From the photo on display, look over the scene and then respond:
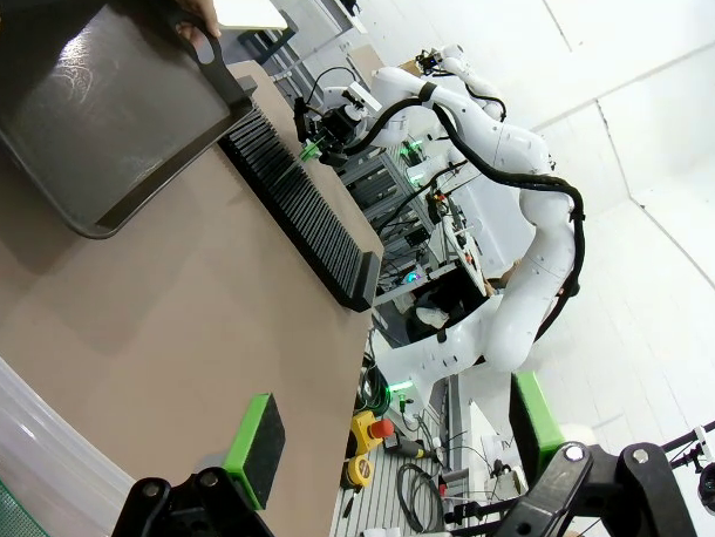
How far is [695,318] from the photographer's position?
2.594 meters

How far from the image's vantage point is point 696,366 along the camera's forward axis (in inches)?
92.34

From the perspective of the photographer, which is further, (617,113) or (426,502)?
(617,113)

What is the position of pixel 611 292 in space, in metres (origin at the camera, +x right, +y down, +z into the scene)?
(2.288, 0.211, 3.367)

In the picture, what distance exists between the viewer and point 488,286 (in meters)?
2.963

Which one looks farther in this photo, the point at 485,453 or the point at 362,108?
the point at 485,453

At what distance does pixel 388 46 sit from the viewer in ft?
11.494

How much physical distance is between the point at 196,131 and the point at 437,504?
3.630 feet

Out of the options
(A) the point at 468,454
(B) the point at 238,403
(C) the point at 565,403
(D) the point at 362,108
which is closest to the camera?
(B) the point at 238,403

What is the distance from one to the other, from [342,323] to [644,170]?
4.453m

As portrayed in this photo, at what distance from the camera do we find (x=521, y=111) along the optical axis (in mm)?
3684

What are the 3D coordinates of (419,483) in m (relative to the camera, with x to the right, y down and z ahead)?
(0.165, 0.571, 1.026)

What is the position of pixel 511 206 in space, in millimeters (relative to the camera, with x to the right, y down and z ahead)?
(957, -383, 2508)

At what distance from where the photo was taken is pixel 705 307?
258.0 cm

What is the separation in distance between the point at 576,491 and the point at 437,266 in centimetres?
281.0

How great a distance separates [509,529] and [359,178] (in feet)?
8.980

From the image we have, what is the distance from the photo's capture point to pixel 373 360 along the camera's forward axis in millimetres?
1037

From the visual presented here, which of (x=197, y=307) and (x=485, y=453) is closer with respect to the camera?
(x=197, y=307)

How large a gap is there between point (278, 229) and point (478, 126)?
43.0cm

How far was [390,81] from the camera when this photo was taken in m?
0.843

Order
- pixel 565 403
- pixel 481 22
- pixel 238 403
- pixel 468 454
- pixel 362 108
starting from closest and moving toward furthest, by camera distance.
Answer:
pixel 238 403
pixel 362 108
pixel 468 454
pixel 565 403
pixel 481 22

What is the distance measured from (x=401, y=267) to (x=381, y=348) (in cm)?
190.7

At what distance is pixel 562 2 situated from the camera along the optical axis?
297.6 centimetres
